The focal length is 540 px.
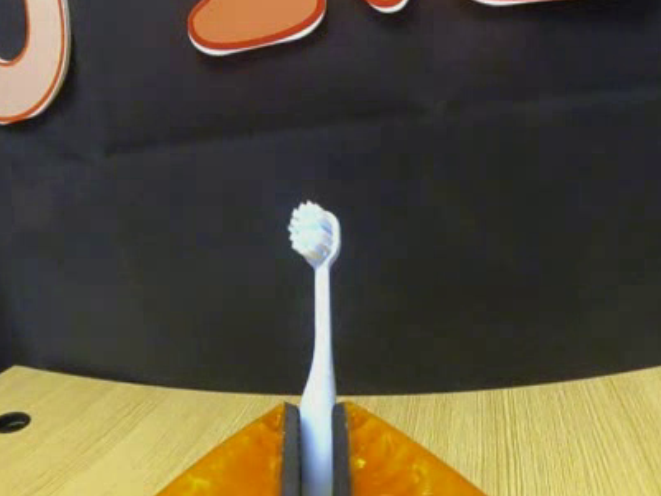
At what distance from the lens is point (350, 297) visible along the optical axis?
47.4 centimetres

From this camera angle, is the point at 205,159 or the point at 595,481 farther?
the point at 205,159

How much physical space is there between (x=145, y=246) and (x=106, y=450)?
250 mm

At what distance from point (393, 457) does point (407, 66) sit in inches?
12.63

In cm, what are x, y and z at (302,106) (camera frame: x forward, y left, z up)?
(39.9, 2.2, 12.6)

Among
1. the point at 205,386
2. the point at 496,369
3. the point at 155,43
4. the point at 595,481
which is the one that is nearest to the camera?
the point at 595,481

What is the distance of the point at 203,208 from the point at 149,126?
0.329 feet

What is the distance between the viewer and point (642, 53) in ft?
1.000

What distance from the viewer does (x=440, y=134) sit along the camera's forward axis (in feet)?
1.248

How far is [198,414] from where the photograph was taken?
53.8 cm

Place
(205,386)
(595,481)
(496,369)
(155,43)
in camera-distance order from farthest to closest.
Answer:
1. (205,386)
2. (496,369)
3. (155,43)
4. (595,481)

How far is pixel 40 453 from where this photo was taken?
0.465m

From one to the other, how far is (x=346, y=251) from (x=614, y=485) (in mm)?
317

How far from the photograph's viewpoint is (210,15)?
1.245ft

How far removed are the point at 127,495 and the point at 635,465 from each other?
425 mm

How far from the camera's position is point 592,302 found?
414 mm

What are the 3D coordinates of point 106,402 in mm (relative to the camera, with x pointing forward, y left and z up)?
(573, 264, -220)

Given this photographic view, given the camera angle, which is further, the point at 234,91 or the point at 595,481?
the point at 234,91

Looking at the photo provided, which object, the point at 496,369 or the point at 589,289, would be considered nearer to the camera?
the point at 589,289

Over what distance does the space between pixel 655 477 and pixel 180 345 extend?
0.492 m

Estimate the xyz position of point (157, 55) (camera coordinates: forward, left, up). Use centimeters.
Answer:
(41.3, 15.1, 18.8)

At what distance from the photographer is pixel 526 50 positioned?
33.1 centimetres

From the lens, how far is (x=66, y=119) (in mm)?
475
